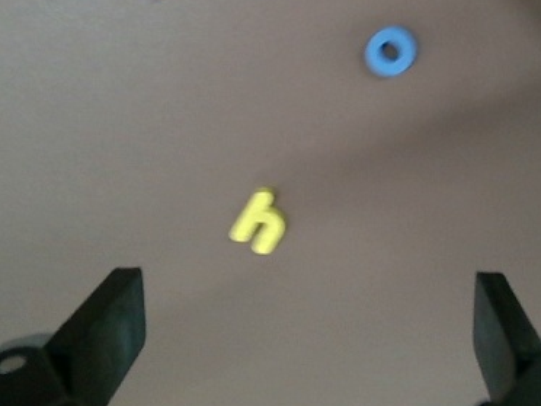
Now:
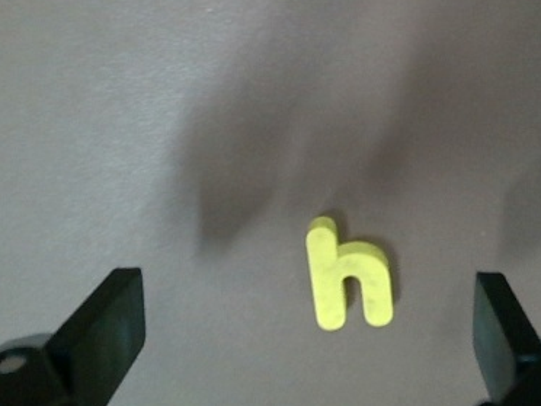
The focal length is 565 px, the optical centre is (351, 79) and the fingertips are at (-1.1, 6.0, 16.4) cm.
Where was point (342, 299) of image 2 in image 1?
[249, 230]
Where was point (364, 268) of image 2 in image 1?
[271, 222]
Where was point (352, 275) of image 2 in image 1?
[263, 222]
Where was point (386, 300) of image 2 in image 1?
[272, 242]
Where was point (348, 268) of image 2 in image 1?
[263, 218]
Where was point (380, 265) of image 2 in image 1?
[279, 225]
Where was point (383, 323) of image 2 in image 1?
[263, 252]
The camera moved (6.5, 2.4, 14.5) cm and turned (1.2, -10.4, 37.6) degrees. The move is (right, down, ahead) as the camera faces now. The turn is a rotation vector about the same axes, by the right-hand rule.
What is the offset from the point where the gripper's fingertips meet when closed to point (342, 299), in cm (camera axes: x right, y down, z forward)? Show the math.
Same point in image 1: (249, 230)
Lens distortion: small
Corrected for the turn = (249, 230) rotated by (-1.2, 10.4, -37.6) degrees = (462, 241)
Disparity in x = 462 - 342 = 120 px
Pixels from centre = 462 - 351 = 111 px
Depth = (focal length × move right - pixels from centre × move ahead) / disparity = (565 × 6.5 - 111 × 14.5) / 120 = (3672.5 - 1609.5) / 120 = 2063 / 120 = 17.2 cm
Right of the camera = (x - centre x) × depth / focal length = (342 - 351) × 17.2 / 565 = -0.3 cm
Down from the camera = (y - centre y) × depth / focal length = (299 - 79) × 17.2 / 565 = 6.7 cm
From the fingertips = (right, down, depth) - fingertips = (-0.3, 6.7, 17.2) - (-1.1, 6.0, 16.4) = (0.8, 0.7, 0.8) cm
Between the fingers? maybe
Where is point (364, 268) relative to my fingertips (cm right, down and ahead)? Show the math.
Same point in image 1: (271, 222)
Lens distortion: small
Corrected for the turn = (271, 222) rotated by (-1.2, 10.4, -37.6) degrees = (475, 221)
Disparity in x = 475 - 364 = 111 px
Pixels from centre = 475 - 351 = 124 px
Depth = (focal length × move right - pixels from centre × move ahead) / disparity = (565 × 6.5 - 124 × 14.5) / 111 = (3672.5 - 1798) / 111 = 1874.5 / 111 = 16.9 cm
Right of the camera = (x - centre x) × depth / focal length = (364 - 351) × 16.9 / 565 = 0.4 cm
Down from the camera = (y - centre y) × depth / focal length = (268 - 79) × 16.9 / 565 = 5.7 cm
From the fingertips = (right, down, depth) - fingertips = (0.4, 5.7, 16.9) - (-1.1, 6.0, 16.4) = (1.5, -0.3, 0.5) cm
Between the fingers? yes
